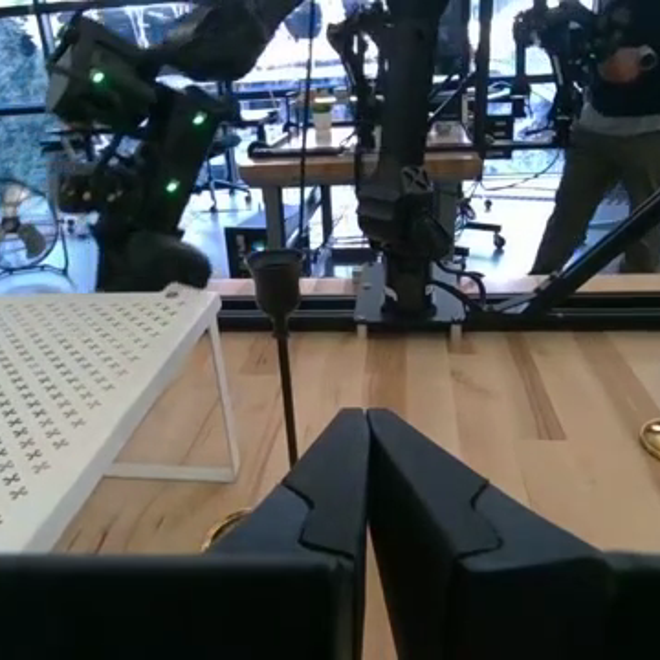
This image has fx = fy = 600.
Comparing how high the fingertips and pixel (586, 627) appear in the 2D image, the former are higher.
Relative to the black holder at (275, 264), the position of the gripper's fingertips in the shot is lower.
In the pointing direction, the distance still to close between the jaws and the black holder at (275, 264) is 300 millimeters.
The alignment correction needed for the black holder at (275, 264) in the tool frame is 37 millimeters to the left and 38 millimeters down.
